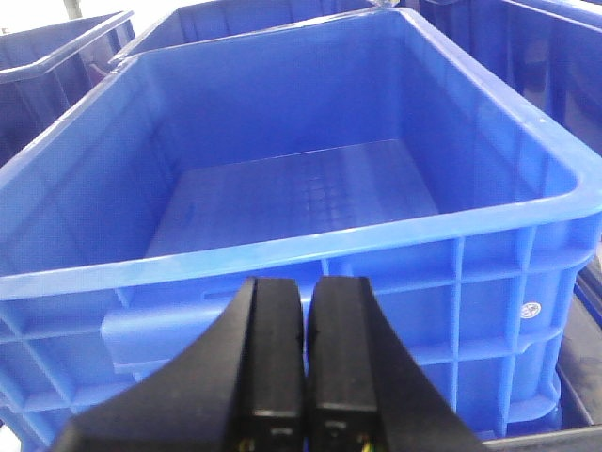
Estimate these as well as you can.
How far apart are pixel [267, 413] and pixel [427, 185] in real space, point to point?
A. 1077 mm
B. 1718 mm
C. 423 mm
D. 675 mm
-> C. 423 mm
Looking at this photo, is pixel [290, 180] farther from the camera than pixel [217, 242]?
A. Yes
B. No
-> A. Yes
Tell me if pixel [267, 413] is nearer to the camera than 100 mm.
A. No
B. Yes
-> B. Yes
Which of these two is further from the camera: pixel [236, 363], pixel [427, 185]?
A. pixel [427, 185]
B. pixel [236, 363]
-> A. pixel [427, 185]
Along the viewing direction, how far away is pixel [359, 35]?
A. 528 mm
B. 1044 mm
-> A. 528 mm
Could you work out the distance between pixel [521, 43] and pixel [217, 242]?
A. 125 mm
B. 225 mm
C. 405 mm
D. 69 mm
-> C. 405 mm
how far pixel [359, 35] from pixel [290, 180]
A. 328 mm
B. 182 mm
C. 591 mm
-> B. 182 mm
